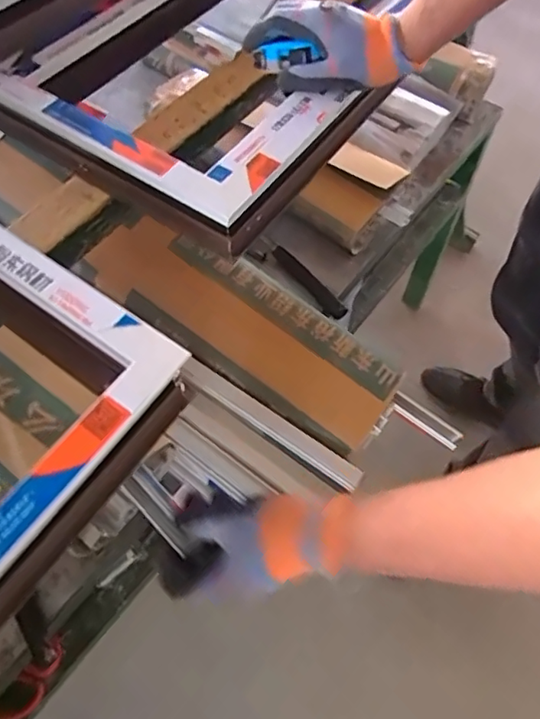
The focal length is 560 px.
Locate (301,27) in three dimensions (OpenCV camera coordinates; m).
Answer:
(0.030, -0.315, 0.495)

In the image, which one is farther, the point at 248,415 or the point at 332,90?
the point at 248,415

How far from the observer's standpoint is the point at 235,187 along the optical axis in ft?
1.521

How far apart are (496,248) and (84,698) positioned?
7.563 feet

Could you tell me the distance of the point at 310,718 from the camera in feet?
3.843

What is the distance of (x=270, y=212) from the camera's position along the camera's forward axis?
52.3cm

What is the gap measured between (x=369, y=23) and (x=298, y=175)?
15.4 centimetres

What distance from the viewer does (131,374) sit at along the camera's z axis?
1.246 ft

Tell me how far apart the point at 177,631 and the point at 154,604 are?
0.070 m

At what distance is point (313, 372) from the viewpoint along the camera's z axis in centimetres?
62.3

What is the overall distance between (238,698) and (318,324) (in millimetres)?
860

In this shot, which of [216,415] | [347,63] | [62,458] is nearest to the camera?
[62,458]

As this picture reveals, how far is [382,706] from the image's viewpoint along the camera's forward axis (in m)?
1.210

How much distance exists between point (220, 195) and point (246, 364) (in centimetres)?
21.7

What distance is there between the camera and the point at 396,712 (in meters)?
1.209

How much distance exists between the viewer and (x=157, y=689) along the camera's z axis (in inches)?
43.92

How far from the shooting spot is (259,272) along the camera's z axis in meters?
0.646

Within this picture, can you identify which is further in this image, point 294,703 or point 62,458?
point 294,703

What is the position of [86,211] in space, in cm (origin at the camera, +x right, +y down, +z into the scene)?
(-18.2, -14.8, 53.4)

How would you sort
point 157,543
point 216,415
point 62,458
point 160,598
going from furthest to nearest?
point 160,598 > point 157,543 > point 216,415 > point 62,458

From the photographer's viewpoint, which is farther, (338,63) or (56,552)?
(338,63)

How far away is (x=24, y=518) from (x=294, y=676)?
3.318ft

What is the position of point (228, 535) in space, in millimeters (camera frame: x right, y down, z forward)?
(-32, 130, 443)
